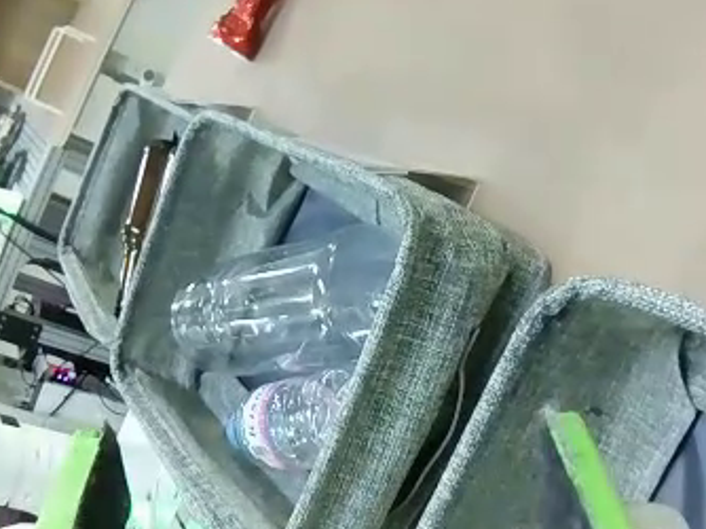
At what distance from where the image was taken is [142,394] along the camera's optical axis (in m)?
0.555

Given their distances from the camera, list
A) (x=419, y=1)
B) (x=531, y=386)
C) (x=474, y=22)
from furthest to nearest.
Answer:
1. (x=419, y=1)
2. (x=474, y=22)
3. (x=531, y=386)

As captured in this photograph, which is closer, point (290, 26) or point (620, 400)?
point (620, 400)

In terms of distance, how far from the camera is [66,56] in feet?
6.742

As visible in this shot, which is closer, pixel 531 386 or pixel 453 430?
pixel 531 386

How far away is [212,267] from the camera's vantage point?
2.006 feet

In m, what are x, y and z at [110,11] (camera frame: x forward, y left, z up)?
(2.091, 0.705, 0.741)

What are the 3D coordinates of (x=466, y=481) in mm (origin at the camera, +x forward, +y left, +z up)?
(287, -44, -84)

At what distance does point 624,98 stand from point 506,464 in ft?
0.687

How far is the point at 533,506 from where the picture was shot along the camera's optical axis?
0.322m

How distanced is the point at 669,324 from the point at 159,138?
27.33 inches

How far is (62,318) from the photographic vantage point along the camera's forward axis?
245.4cm

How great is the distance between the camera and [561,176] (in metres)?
0.410

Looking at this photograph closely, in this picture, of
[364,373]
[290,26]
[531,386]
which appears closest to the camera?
[531,386]

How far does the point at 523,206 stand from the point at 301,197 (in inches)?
8.80

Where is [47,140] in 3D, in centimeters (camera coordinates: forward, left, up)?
(217.6, 92.2, 37.2)

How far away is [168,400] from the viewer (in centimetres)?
55.9

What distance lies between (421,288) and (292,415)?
0.132m

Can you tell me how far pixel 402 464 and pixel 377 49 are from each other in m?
0.357

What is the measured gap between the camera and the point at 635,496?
0.302 metres

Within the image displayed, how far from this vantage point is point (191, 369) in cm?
61.4

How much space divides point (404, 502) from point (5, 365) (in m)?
2.289

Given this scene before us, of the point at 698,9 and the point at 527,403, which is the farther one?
the point at 698,9
